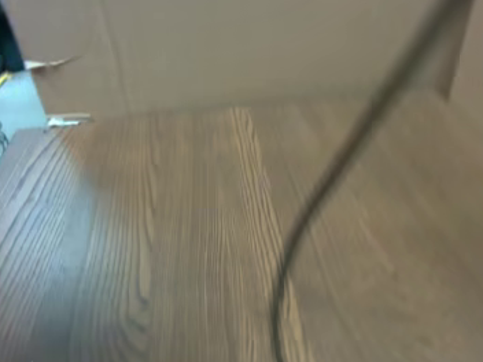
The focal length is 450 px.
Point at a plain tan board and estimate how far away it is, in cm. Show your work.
Position in the image: (181, 48)
Edges: (22, 52), (395, 52)
Span in the image = 395 - 22 = 373 px
True span: about 66.0 cm
Distance from the camera = focal length * true span / span in the image = 450 * 66.0 / 373 = 79.6 cm
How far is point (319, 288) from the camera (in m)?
0.50
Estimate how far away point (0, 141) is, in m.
2.42
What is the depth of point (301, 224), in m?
0.59
